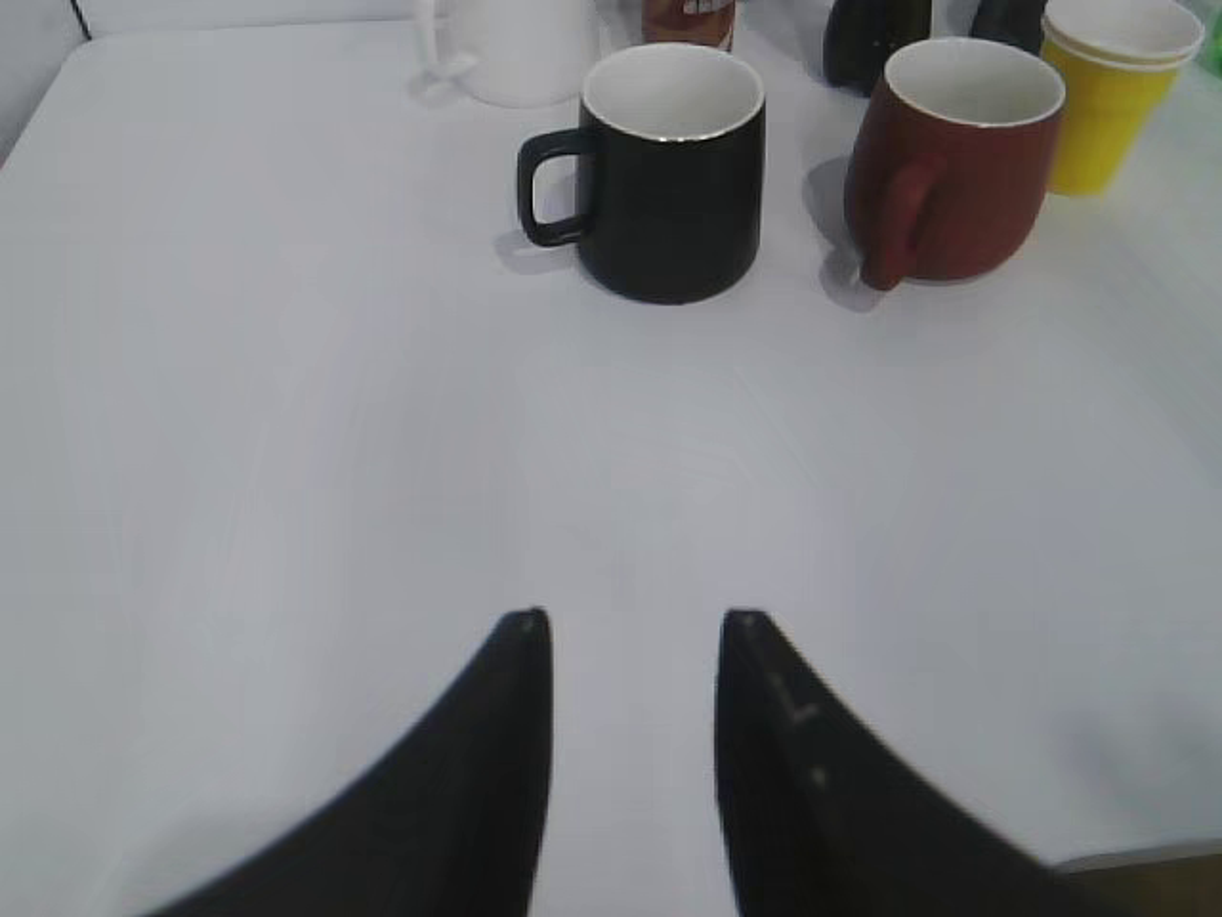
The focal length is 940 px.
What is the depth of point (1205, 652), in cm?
31.5
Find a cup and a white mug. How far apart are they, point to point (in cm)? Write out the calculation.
Cup: at (669, 142), depth ≈ 38.0 cm
White mug: at (520, 52), depth ≈ 53.8 cm
Difference across the image ≈ 12.4 cm
Depth difference = 53.8 - 38.0 = 15.8 cm
Distance = √(difference across the image² + depth difference²) = √(12.4² + 15.8²) = 20.1 cm
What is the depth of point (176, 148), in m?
0.532
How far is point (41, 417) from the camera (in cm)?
39.3
